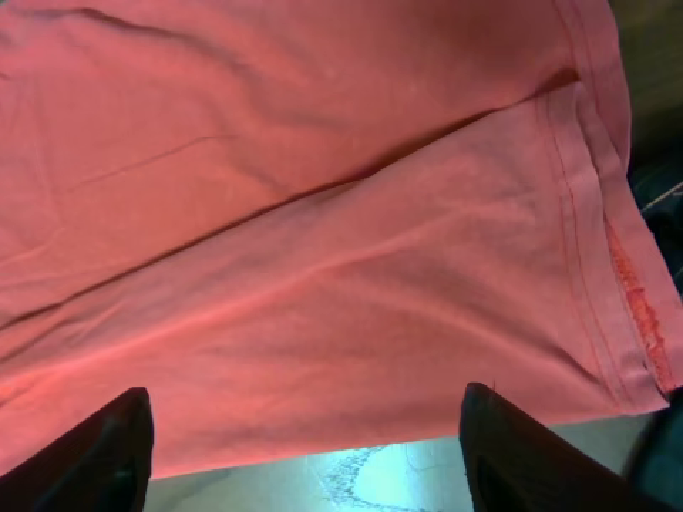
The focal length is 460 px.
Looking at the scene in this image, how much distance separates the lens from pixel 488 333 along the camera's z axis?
0.826 feet

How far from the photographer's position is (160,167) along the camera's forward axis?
0.284 metres

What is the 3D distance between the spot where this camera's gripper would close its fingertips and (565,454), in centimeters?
4.8

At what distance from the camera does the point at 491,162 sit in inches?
9.54

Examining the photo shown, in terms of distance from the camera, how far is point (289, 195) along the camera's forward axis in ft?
0.879

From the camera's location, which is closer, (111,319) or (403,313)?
(403,313)

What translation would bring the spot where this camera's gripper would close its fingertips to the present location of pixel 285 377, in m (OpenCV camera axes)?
(-0.026, 0.040, 0.186)

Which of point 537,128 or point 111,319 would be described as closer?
point 537,128

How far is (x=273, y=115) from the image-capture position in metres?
0.265

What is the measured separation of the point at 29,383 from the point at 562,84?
15.68 inches

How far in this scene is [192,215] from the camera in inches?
11.14

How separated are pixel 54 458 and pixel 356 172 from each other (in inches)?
8.49

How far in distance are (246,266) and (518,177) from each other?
0.158 m

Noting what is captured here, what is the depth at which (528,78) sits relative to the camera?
235mm

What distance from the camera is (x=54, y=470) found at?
0.194 feet

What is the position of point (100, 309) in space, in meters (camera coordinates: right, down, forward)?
(-0.167, 0.037, 0.306)

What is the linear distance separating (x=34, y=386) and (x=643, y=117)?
1.369ft

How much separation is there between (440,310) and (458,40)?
0.462 ft

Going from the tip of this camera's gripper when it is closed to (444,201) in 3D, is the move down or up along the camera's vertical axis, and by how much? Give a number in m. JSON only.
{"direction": "up", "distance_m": 0.063}

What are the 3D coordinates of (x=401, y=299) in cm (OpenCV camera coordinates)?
(3.3, 2.4, 26.0)

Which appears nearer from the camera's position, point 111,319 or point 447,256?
point 447,256

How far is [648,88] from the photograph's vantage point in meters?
0.224

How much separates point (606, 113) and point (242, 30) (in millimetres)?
197

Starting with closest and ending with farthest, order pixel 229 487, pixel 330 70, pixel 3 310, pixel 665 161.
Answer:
1. pixel 665 161
2. pixel 330 70
3. pixel 229 487
4. pixel 3 310

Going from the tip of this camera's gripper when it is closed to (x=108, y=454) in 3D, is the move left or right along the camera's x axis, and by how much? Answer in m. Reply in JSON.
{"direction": "left", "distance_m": 0.030}

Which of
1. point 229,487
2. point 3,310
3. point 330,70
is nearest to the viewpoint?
point 330,70

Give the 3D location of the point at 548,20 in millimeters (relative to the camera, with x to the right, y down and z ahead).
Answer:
(100, -114, 230)
